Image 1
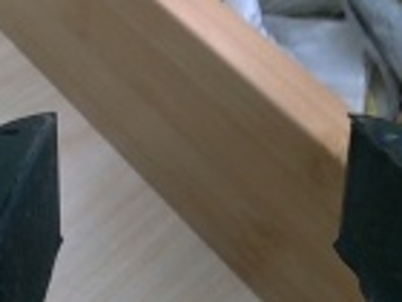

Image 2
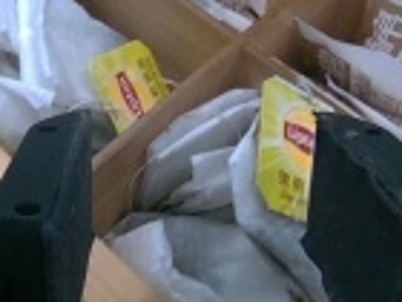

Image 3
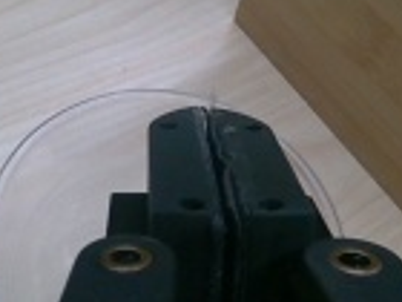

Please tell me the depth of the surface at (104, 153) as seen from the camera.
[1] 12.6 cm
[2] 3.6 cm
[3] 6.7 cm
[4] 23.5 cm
[4] 23.5 cm

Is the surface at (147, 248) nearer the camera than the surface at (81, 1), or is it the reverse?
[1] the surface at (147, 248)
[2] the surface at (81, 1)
[1] the surface at (147, 248)

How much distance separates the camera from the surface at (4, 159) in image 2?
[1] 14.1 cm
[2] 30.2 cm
[1] 14.1 cm

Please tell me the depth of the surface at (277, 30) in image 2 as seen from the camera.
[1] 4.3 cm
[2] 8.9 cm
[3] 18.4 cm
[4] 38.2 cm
[3] 18.4 cm

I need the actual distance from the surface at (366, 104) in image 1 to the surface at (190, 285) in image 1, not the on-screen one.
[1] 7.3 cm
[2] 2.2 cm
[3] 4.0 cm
[1] 7.3 cm

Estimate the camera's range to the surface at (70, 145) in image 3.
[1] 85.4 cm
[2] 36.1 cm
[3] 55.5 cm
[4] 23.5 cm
[4] 23.5 cm

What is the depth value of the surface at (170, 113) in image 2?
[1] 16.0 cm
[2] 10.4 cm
[1] 16.0 cm

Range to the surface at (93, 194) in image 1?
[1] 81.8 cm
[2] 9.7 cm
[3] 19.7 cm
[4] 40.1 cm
[3] 19.7 cm

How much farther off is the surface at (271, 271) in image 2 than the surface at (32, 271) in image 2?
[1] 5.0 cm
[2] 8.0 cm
[2] 8.0 cm

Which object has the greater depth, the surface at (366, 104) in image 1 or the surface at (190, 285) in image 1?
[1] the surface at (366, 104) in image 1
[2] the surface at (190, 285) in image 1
[2] the surface at (190, 285) in image 1

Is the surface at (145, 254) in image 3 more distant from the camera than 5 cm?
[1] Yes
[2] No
[1] Yes

